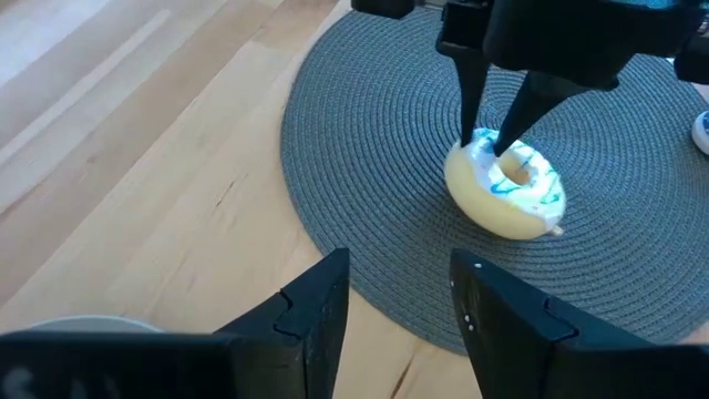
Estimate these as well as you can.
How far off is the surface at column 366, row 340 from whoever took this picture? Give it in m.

0.229

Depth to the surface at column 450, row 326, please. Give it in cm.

23.6

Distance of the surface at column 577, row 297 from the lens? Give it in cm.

25.1

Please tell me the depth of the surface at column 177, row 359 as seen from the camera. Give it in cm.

3.5

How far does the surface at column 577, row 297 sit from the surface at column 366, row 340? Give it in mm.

153

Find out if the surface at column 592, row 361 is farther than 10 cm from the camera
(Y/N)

N.

